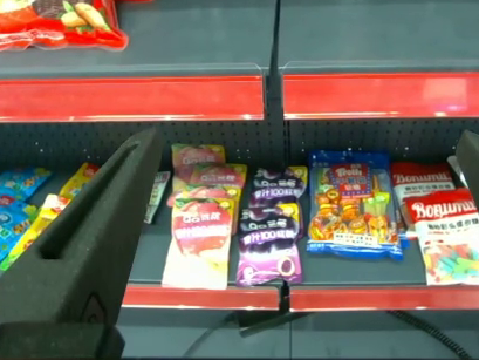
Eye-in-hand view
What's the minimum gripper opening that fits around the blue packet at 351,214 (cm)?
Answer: 14.5
